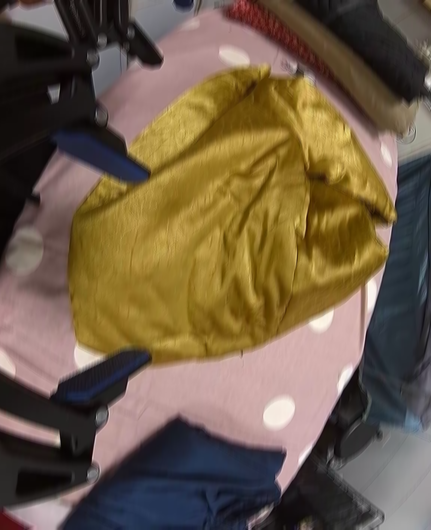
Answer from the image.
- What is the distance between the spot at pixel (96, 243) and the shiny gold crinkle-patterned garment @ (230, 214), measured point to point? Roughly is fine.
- 172 millimetres.
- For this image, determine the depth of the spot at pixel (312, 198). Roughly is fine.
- 294 millimetres.
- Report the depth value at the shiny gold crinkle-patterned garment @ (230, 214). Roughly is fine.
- 301 millimetres.
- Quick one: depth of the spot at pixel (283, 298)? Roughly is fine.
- 303 millimetres.
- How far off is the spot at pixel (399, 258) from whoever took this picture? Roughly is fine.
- 889 millimetres.
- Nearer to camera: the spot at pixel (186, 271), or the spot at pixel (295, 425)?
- The spot at pixel (186, 271).
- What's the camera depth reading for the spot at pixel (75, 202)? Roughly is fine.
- 288 millimetres.
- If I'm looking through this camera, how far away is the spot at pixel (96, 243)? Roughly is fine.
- 237 millimetres.
